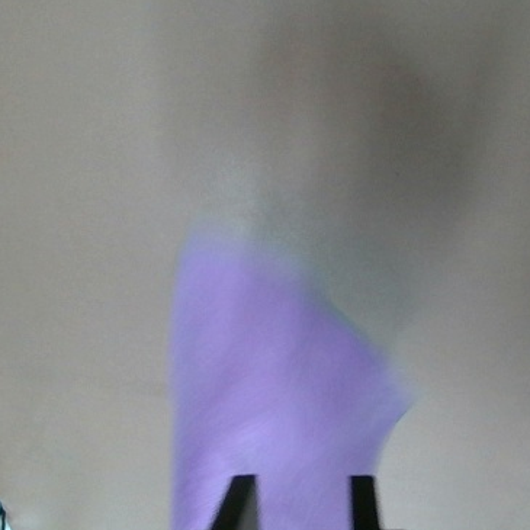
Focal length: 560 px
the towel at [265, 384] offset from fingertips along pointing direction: 16.0 cm
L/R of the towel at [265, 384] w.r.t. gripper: left
